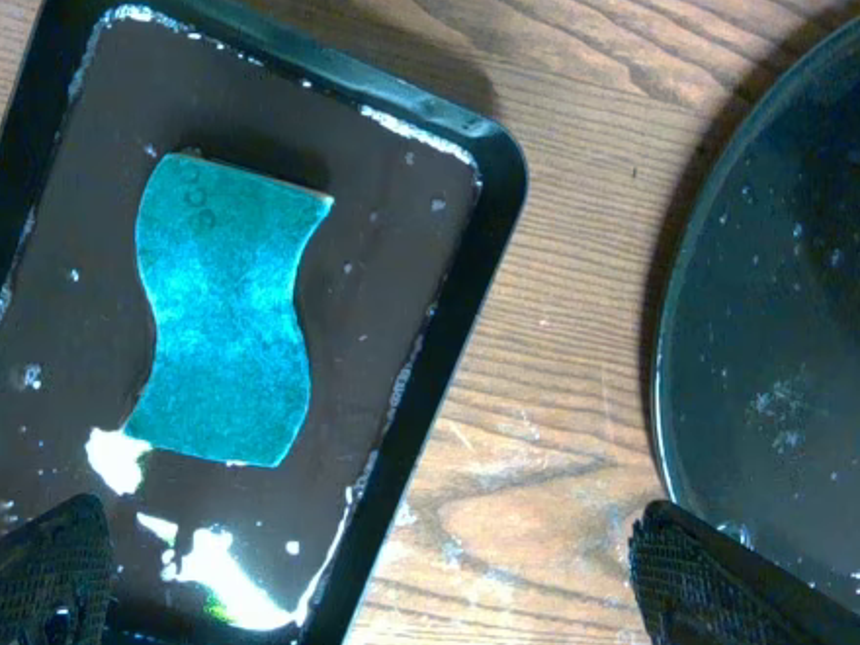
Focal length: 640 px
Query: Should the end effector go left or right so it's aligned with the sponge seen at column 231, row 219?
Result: left
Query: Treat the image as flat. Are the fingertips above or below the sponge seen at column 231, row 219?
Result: below
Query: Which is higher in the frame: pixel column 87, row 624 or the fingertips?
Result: the fingertips
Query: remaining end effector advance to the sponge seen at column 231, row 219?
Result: 0.165 m
